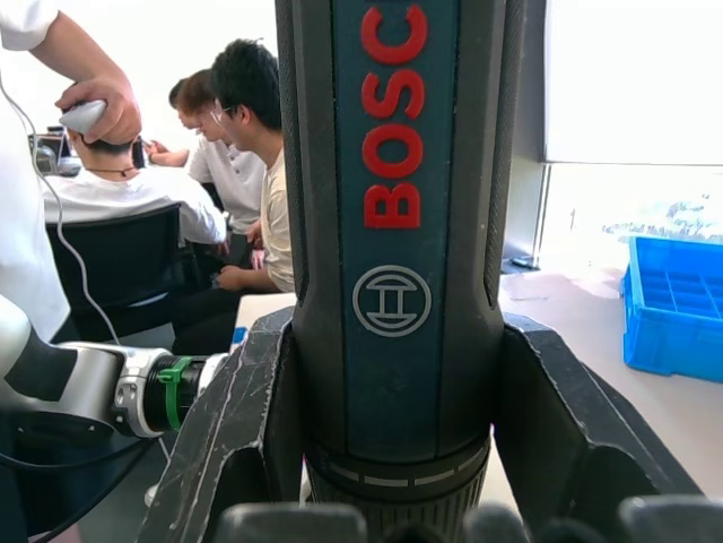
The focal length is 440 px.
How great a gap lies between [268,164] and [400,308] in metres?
1.065

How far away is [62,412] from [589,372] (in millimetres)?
367

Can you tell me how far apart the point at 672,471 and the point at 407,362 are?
3.7 centimetres

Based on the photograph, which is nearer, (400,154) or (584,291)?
(400,154)

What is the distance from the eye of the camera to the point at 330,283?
6.8cm

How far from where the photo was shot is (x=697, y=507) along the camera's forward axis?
4.8 cm

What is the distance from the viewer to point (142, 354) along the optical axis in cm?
35.1

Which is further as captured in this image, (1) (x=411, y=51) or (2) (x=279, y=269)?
(2) (x=279, y=269)

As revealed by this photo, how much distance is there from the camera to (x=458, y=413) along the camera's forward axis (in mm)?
76

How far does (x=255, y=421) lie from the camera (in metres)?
0.059

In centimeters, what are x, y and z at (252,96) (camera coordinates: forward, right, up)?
(95.7, -24.9, 38.2)

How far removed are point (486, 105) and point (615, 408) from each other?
0.045 meters

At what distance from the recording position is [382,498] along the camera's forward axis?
0.078 metres

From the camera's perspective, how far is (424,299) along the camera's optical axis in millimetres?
68

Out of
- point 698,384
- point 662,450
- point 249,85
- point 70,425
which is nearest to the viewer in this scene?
point 662,450

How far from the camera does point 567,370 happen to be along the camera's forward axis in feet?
0.214

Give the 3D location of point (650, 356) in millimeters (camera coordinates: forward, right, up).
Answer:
(495, 316, -94)
